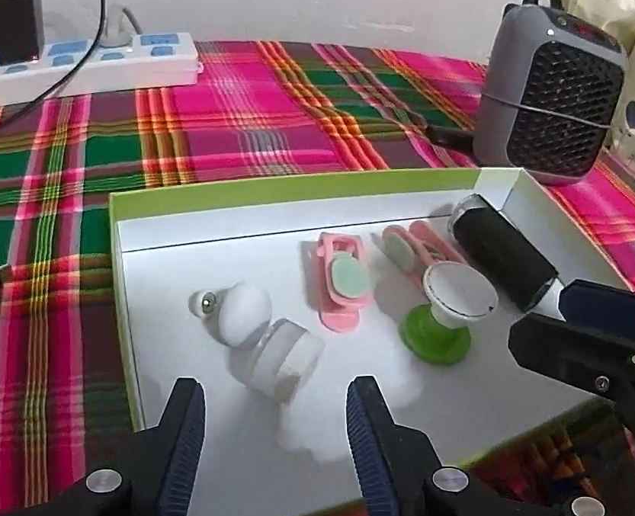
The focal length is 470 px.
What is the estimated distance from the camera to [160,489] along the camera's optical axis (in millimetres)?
72

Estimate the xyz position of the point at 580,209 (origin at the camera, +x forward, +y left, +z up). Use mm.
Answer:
(322, -205, 38)

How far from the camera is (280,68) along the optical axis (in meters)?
0.414

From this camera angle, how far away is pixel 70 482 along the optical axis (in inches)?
5.05

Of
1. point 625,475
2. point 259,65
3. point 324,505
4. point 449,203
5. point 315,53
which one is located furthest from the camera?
point 315,53

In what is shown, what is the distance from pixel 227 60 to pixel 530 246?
321mm

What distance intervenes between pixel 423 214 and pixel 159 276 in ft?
0.491

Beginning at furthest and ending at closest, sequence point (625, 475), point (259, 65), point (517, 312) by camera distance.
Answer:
point (259, 65), point (517, 312), point (625, 475)

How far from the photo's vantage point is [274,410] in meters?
0.166

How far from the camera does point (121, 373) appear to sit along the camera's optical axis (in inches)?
6.44

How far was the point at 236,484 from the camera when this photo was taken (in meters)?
0.143

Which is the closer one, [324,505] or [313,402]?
[324,505]

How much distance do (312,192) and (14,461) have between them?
0.569 ft

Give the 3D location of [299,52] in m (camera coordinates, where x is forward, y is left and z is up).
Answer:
(0.456, 0.016, 0.214)

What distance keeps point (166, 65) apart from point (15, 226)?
0.193 metres

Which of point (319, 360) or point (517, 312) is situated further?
point (517, 312)

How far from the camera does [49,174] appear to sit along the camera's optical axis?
24.3cm

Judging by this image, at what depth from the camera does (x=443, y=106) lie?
41.9 cm

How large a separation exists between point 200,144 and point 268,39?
1.057ft

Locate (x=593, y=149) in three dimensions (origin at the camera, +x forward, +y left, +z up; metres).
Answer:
(0.312, -0.215, 0.084)

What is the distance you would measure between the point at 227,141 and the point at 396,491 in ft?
0.847

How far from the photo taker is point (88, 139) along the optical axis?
275mm

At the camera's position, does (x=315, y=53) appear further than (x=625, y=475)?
Yes
